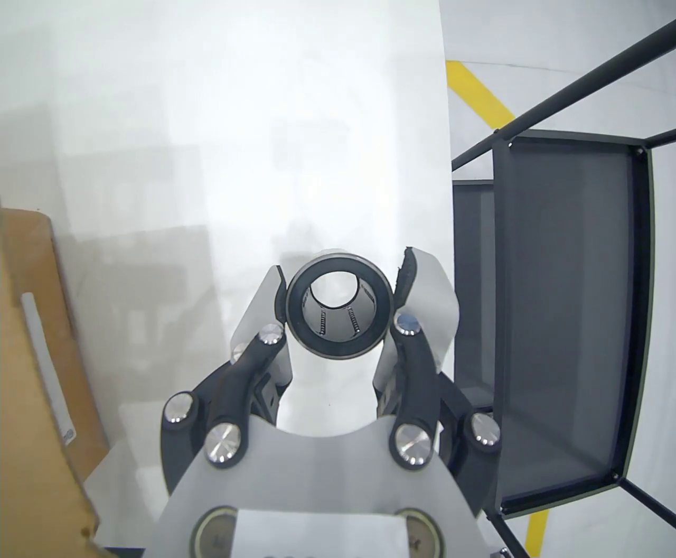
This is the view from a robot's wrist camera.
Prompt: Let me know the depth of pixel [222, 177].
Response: Approx. 21.2 cm

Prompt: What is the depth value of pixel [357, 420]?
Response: Approx. 24.9 cm

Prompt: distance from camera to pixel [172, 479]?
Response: Approx. 6.2 cm

